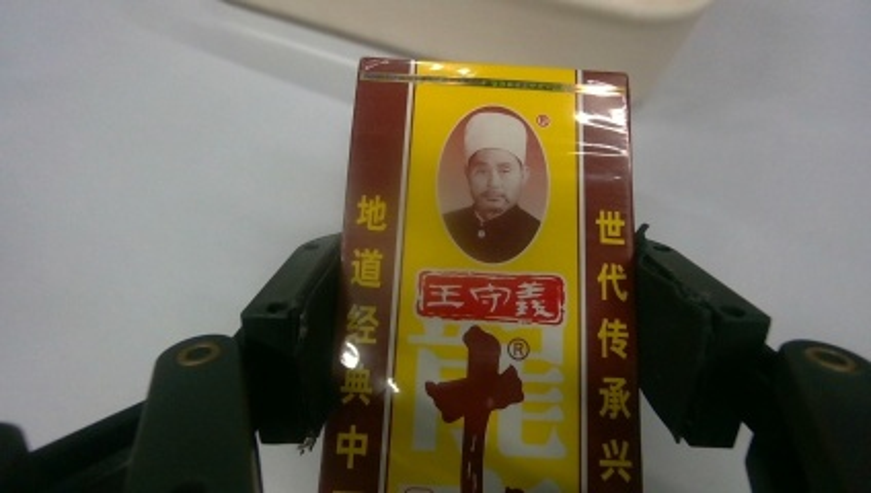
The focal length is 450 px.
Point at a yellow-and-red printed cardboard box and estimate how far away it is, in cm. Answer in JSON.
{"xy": [487, 368], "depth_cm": 8.1}
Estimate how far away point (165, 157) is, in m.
0.17
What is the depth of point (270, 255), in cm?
15.0
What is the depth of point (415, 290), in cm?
8.4
